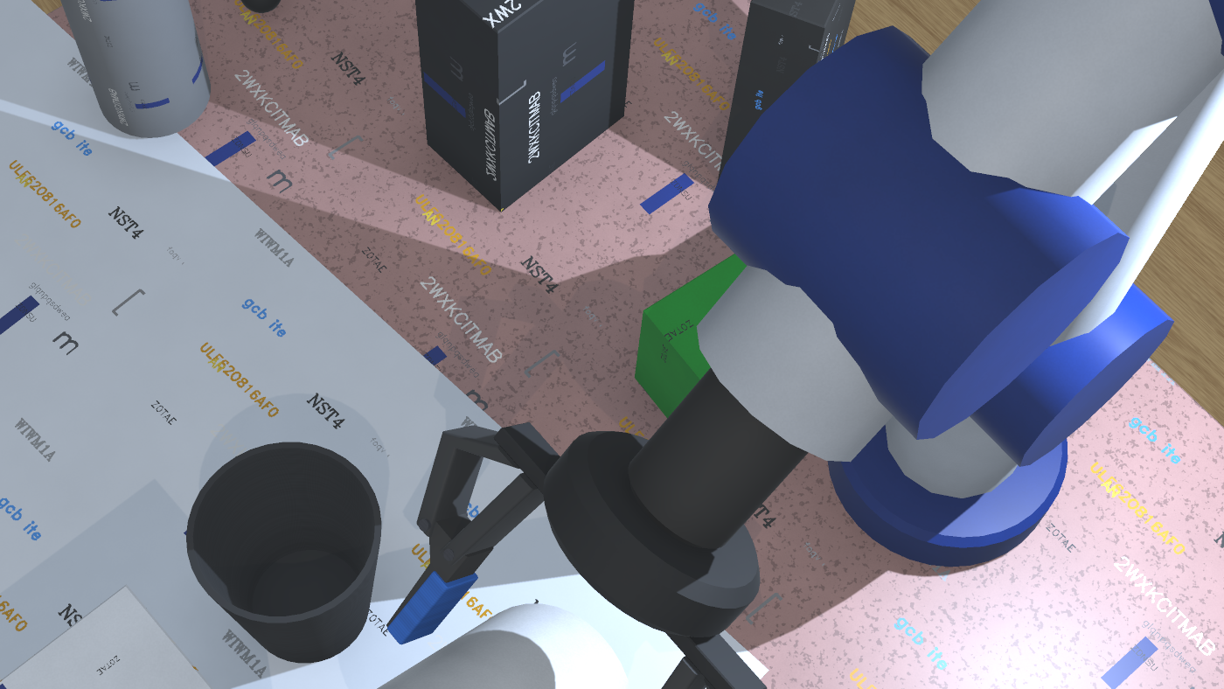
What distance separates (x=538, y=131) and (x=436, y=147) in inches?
2.97

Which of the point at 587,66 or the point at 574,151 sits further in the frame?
the point at 574,151

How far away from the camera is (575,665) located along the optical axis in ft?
2.205

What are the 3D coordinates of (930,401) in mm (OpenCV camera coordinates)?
(95, 17, 522)

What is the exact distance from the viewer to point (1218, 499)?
909mm

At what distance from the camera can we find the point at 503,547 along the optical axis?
0.878 meters

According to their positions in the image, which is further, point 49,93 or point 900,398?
point 49,93

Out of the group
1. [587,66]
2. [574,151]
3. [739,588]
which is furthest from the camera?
[574,151]

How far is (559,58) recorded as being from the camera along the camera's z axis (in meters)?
0.891

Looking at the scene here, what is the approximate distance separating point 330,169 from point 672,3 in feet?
0.754

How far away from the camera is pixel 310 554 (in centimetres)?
86.7

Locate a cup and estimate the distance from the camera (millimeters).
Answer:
[288,547], 862 millimeters

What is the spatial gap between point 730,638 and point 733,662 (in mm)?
258

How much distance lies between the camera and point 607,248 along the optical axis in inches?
37.85

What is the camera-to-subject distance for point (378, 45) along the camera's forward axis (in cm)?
101.8

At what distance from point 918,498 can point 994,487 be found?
0.125 feet

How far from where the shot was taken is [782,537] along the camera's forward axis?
888 millimetres

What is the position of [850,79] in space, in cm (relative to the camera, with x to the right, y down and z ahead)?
(7.3, -8.1, 53.3)
